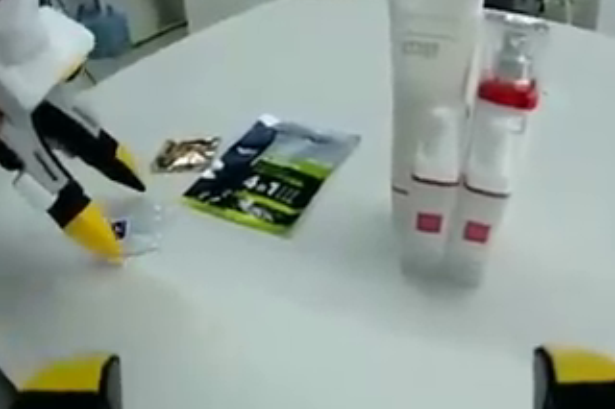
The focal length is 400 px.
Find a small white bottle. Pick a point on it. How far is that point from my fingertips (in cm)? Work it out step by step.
Where the fingertips would meet: pixel (360, 342), depth ≈ 12.8 cm
Small white bottle: pixel (439, 150), depth ≈ 21.0 cm
Forward = object depth − fingertip depth = 21.0 − 12.8 = 8.2 cm
Right of the fingertips ≈ 4.9 cm
Down from the fingertips ≈ -7.0 cm
Distance = √(forward² + right² + down²) = √(8.2² + 4.9² + (-7.0)²) = 11.8 cm
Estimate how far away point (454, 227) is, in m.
0.23
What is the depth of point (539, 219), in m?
0.30
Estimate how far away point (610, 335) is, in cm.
20.5
